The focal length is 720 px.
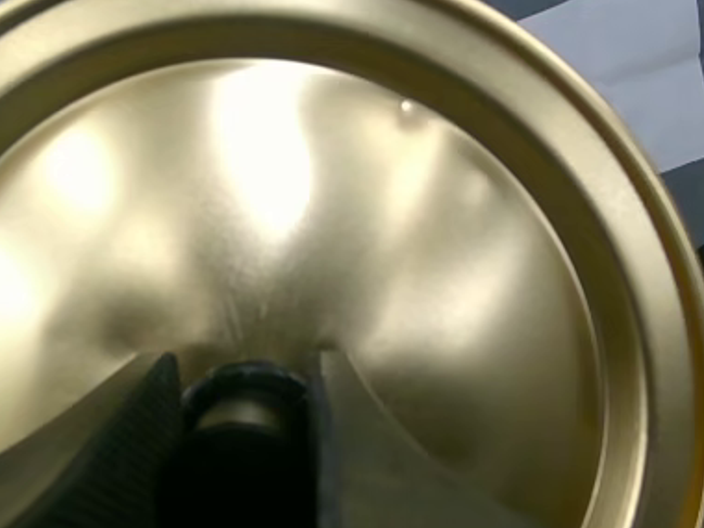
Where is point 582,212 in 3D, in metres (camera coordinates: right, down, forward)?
(0.047, -0.011, 0.150)

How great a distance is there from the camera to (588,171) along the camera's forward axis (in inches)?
5.81

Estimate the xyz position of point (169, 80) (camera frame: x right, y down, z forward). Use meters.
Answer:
(-0.038, -0.039, 0.148)

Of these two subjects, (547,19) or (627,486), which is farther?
(547,19)

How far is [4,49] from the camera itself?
138 millimetres

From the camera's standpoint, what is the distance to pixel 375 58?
0.147 meters

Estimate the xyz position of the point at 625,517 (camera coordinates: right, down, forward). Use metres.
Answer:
(0.055, 0.051, 0.152)

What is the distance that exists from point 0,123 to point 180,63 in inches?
1.52

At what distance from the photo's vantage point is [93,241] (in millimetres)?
148

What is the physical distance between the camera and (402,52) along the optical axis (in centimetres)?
14.5

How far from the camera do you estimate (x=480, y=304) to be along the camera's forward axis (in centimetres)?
15.4

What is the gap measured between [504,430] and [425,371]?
21 mm

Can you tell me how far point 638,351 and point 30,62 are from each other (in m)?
0.136

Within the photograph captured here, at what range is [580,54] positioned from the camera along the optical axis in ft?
1.699

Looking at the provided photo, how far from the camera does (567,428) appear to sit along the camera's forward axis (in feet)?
0.517

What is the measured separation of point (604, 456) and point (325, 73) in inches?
3.94

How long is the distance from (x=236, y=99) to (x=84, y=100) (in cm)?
3.2

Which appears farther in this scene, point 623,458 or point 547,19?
point 547,19

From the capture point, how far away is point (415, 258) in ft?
0.500

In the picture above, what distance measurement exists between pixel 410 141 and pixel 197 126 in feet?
0.147
